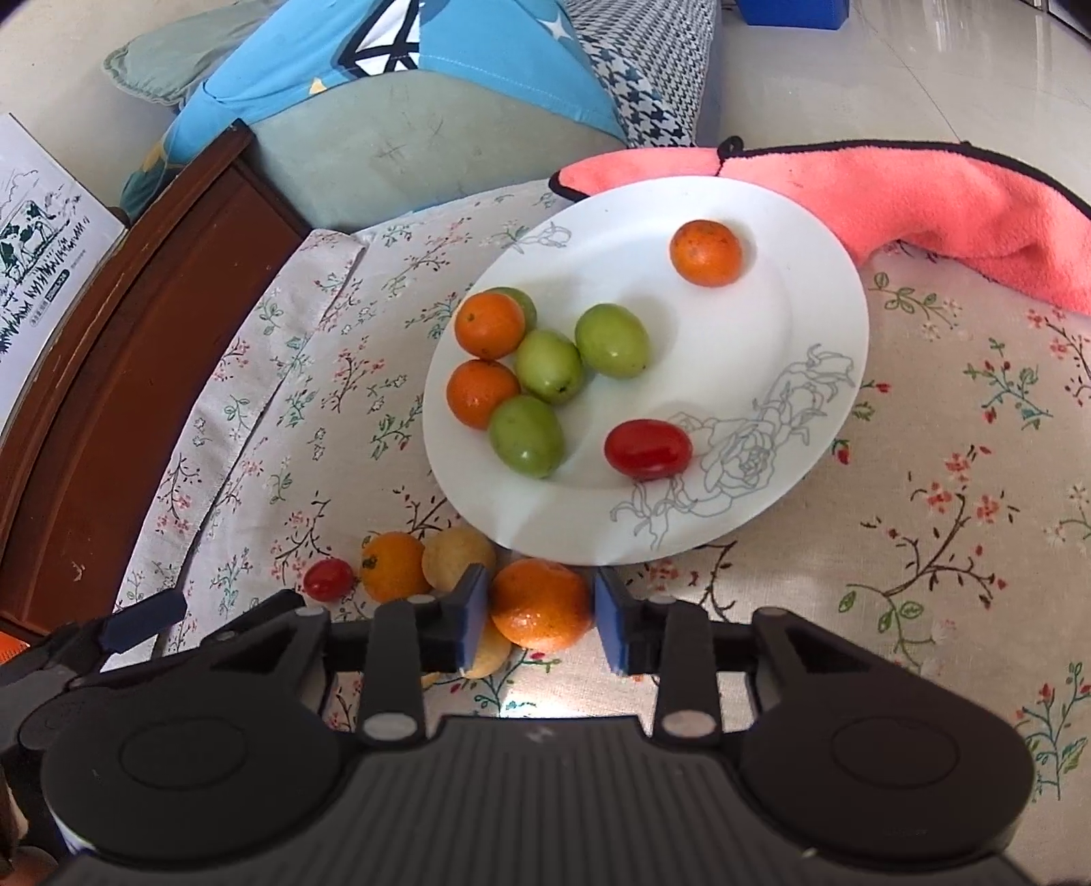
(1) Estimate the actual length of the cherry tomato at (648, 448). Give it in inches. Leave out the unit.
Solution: 1.2
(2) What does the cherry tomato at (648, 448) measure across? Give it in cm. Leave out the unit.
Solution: 2.1
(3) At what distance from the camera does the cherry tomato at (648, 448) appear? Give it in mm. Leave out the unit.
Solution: 168
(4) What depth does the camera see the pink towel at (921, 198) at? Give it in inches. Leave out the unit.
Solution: 5.7
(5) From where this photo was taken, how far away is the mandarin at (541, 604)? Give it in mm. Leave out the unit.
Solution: 135
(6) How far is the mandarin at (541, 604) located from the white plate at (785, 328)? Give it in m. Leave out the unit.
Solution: 0.137
